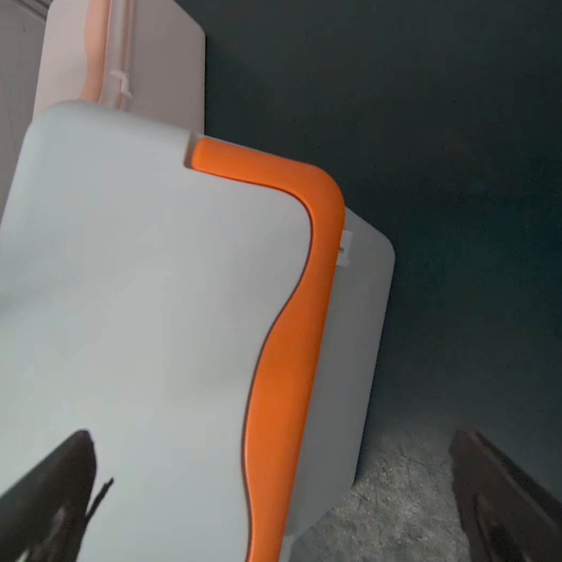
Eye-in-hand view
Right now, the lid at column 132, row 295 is 10.4 cm from the gripper tips.
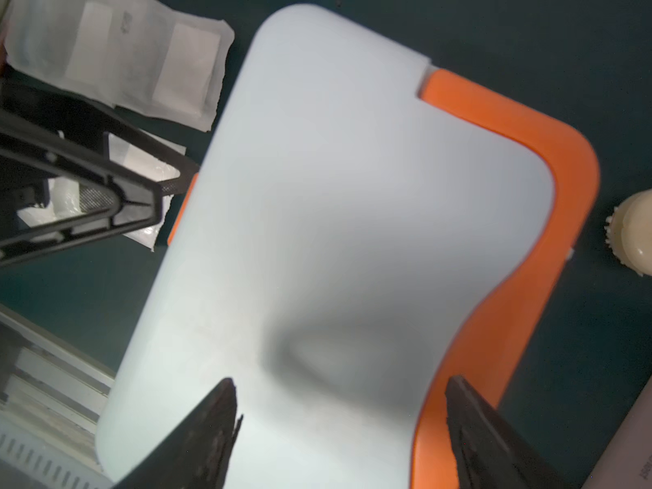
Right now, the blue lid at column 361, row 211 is 6.4 cm from the gripper tips.
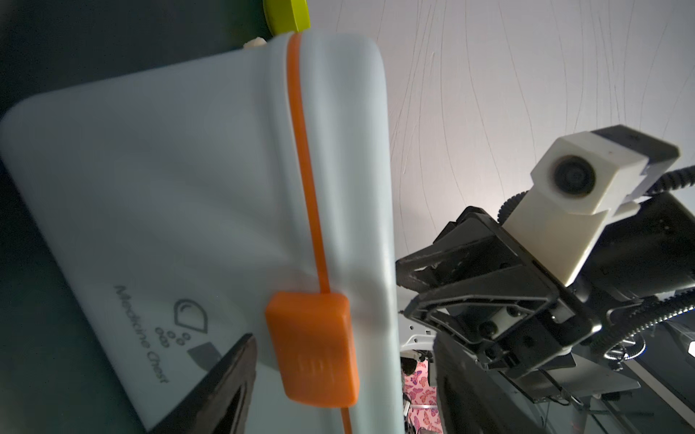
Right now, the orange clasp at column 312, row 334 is 1.4 cm from the gripper tips.
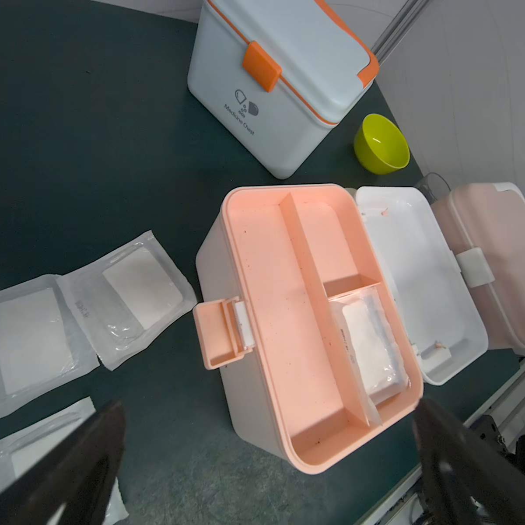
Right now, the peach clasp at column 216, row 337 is 13.6 cm from the gripper tips.
